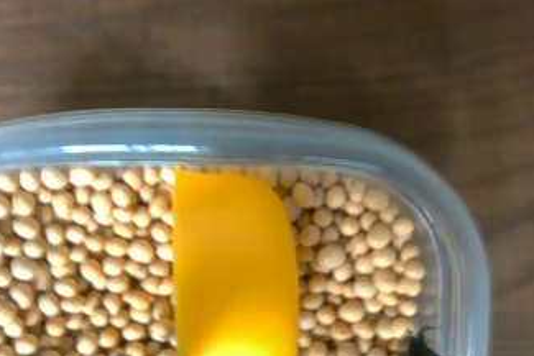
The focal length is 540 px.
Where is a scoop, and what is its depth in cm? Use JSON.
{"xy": [232, 232], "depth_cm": 13.8}
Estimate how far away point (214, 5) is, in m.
0.188
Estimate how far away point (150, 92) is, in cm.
19.5
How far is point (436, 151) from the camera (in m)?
0.193
